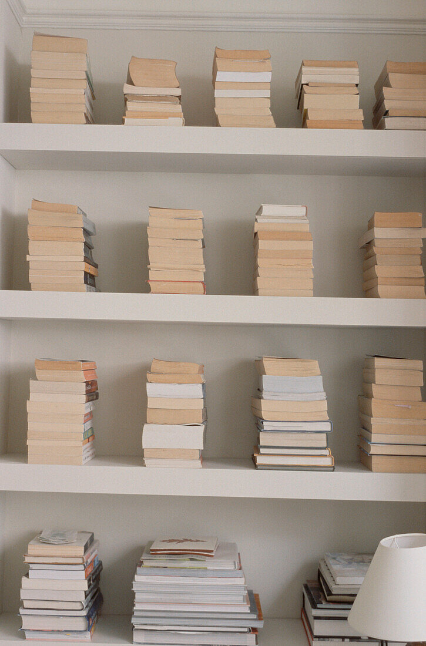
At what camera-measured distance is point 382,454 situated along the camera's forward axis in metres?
1.65

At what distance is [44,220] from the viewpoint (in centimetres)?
168

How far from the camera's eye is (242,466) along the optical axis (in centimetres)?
171

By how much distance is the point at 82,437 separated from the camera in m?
1.65

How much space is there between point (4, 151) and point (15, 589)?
1.34m

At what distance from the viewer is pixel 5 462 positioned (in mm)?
1668

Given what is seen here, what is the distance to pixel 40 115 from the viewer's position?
1.72m

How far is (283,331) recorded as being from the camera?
1.87 metres

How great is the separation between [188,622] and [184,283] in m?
0.93

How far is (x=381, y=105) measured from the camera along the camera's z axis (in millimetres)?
1754

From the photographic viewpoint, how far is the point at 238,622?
5.20 ft

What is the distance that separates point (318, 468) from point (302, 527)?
319mm

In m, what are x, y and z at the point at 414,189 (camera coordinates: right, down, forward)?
(0.66, -0.44, 1.91)

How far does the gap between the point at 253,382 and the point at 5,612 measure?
1056mm

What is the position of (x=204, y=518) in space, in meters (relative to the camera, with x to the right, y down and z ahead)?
(-0.03, 0.62, 1.85)

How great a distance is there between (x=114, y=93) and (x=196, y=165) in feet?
1.32

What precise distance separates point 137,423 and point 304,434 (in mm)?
547

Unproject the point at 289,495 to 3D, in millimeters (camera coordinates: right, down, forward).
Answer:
(213, 477, 1616)
